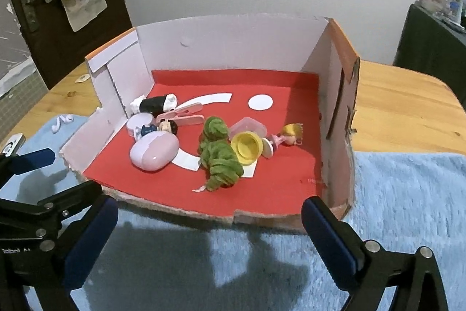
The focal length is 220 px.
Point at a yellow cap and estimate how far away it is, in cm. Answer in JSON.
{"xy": [247, 143], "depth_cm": 21.7}
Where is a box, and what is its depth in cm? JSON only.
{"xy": [221, 59], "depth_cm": 30.6}
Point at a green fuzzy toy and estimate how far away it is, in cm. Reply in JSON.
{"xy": [219, 158], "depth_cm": 19.2}
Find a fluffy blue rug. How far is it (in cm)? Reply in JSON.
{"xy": [172, 299], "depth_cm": 13.8}
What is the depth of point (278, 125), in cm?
25.1
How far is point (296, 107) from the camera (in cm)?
26.5
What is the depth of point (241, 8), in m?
1.161
